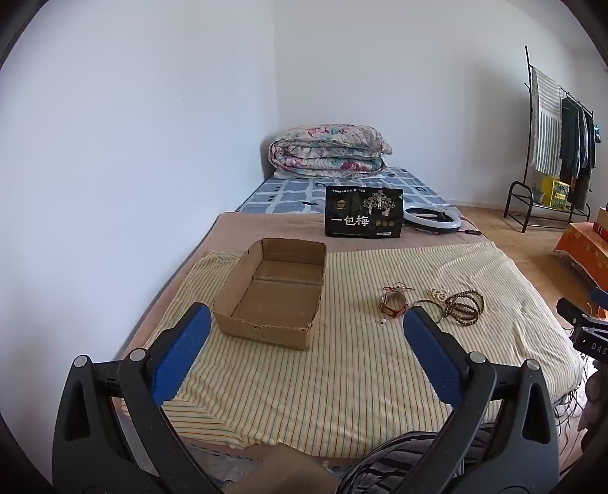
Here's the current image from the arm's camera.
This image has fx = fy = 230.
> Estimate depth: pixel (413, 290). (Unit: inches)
The depth is 18.5 inches.
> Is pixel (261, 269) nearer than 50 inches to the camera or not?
yes
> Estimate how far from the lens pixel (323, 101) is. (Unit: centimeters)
It's 159.4 centimeters away.
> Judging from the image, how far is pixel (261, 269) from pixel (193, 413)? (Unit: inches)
~14.3 inches
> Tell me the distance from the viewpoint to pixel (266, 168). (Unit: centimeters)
Maybe 146.4 centimeters.
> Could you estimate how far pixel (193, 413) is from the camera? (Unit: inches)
I'd estimate 9.5 inches.
